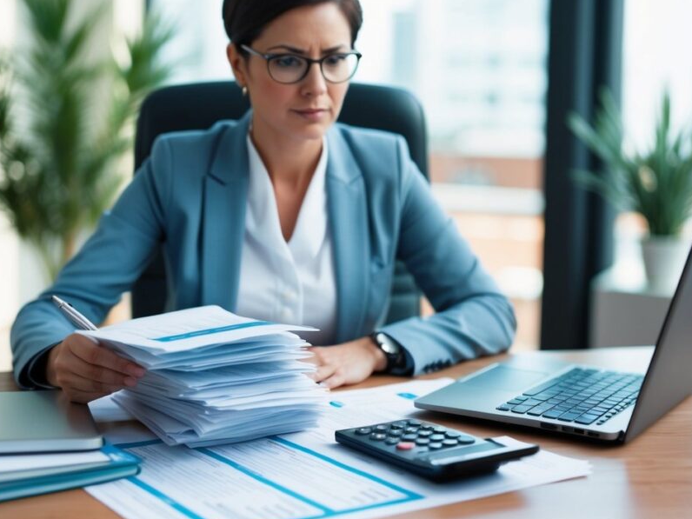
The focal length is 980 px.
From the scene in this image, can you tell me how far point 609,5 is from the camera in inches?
142

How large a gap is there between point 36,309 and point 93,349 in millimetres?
396

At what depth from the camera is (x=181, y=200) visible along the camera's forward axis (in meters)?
1.62

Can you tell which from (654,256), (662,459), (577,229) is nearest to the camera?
(662,459)

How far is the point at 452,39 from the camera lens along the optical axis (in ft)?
14.0

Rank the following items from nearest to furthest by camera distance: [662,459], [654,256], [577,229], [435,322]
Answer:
1. [662,459]
2. [435,322]
3. [654,256]
4. [577,229]

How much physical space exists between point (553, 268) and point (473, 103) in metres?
0.92

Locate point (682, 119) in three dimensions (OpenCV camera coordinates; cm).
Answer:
(116, -48, 345)

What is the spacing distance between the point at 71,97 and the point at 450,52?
1615 millimetres

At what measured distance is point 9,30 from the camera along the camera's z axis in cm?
441

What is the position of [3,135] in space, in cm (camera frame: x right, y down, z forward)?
(-137, -50, 388)

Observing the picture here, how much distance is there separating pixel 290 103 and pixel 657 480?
89 centimetres

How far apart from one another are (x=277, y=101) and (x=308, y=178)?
19cm

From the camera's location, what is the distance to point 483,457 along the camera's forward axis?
3.03 ft

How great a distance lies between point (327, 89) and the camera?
1.60m

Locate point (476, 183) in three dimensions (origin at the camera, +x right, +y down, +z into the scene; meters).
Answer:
(0.57, -0.33, 4.32)

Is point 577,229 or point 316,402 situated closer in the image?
point 316,402

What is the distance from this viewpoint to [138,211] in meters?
1.62

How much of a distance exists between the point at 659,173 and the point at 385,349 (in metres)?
1.95

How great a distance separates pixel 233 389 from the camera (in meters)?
1.01

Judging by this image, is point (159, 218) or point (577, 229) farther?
point (577, 229)

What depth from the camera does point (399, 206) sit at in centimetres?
174

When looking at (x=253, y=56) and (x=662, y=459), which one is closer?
(x=662, y=459)
